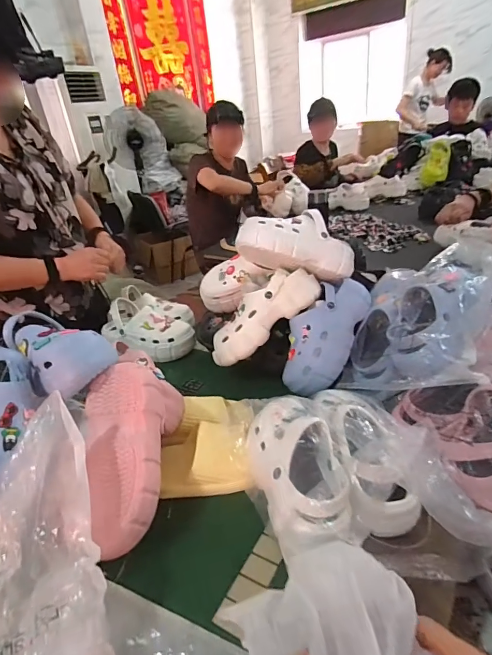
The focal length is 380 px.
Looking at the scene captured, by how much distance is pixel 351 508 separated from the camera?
1.588ft

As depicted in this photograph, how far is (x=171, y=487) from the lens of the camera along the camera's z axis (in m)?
0.584

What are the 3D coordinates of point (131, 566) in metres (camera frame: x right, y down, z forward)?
(-0.153, 0.320, 0.514)

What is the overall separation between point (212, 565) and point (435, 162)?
2.342 meters

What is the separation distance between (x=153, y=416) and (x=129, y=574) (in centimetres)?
20.3

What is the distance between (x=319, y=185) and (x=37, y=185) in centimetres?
190.9

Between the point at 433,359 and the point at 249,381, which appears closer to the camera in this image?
the point at 433,359

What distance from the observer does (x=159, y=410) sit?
58.5cm

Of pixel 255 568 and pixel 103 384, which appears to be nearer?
pixel 255 568

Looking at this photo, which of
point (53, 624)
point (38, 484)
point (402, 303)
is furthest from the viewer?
point (402, 303)

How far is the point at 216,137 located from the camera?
185.5 cm

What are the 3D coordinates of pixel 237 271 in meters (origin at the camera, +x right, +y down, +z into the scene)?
(-0.020, -0.132, 0.905)

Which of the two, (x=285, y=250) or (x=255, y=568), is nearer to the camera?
(x=255, y=568)

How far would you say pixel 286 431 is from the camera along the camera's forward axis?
565 millimetres

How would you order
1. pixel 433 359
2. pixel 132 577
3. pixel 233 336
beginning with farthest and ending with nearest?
pixel 233 336, pixel 433 359, pixel 132 577

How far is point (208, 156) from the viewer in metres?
1.928

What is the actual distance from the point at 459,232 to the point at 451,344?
643mm

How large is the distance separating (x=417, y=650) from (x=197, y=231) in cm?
191.7

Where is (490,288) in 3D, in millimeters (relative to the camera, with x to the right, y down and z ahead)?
(466, -75, 735)

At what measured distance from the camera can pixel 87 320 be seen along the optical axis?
1099 mm

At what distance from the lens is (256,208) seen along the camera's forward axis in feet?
6.911

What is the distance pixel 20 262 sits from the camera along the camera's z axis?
932 mm

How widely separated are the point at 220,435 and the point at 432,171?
2147 millimetres
